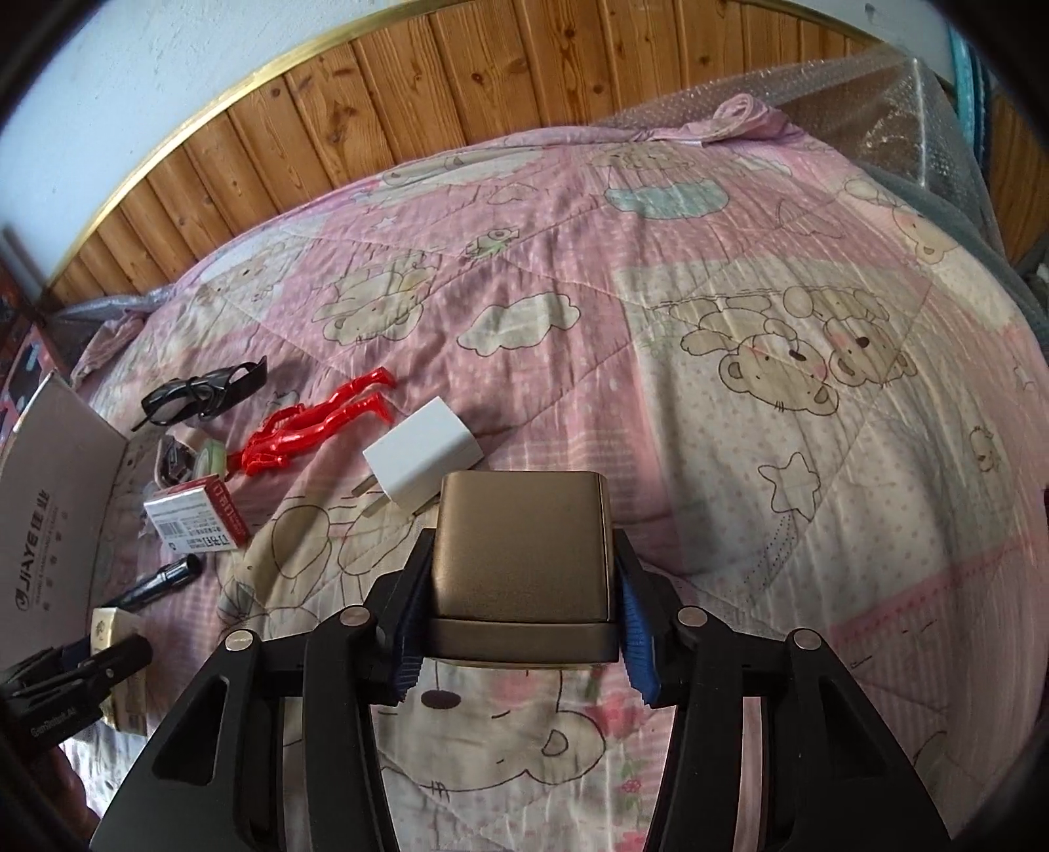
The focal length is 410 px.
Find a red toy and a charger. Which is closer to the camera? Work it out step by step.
Red toy: pixel (293, 430), depth ≈ 19.4 cm
Charger: pixel (410, 463), depth ≈ 15.8 cm
Compare the depths: 15.8 < 19.4
Closer to the camera: charger
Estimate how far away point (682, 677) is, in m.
0.06
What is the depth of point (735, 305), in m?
0.20
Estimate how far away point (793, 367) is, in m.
0.17
